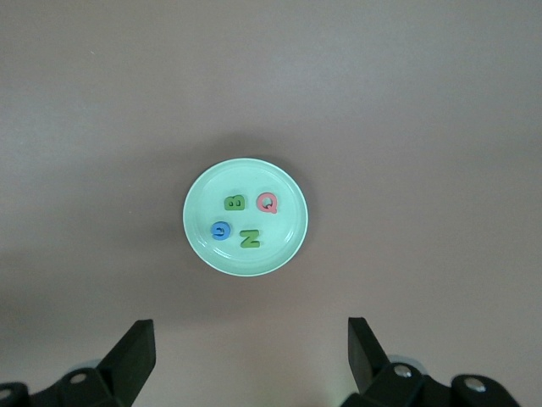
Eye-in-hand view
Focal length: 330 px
### Compute the depth of the spot at (454, 225) in camera coordinates. Measure in millimetres.
556

### Next, the distance between the pale green plate at (246, 177) and the spot at (458, 382). Measure in millimetres.
448

### The pale green plate at (246, 177) is how far from the camera? Measure in millimetres.
524

